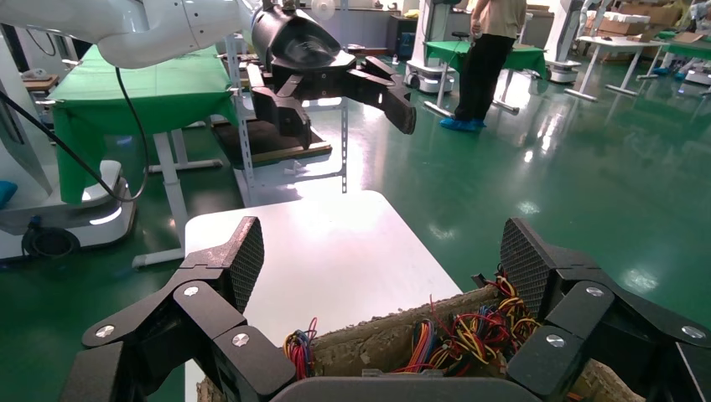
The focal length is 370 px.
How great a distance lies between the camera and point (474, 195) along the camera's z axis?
230.1 centimetres

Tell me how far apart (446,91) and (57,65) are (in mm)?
3485

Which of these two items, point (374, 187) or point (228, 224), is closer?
point (228, 224)

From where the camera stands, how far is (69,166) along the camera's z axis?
3.935 ft

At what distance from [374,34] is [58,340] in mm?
4486

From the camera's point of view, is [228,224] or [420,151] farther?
[420,151]

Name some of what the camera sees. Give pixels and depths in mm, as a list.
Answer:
- box wall (368, 338): 403 mm

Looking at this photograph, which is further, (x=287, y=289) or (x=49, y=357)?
(x=49, y=357)

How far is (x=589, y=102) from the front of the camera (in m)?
3.878

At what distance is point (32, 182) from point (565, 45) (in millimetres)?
5235

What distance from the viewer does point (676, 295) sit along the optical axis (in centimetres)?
167.0

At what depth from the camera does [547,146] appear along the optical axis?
293.4 cm

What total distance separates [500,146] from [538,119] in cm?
82.7

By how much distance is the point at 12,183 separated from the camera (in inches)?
57.22

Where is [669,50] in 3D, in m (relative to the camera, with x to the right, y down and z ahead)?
(3.830, -1.902, 4.465)

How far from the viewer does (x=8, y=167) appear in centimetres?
144.6

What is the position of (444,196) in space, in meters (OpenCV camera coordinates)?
(0.537, -0.053, 2.277)

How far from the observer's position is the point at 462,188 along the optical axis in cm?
235.9
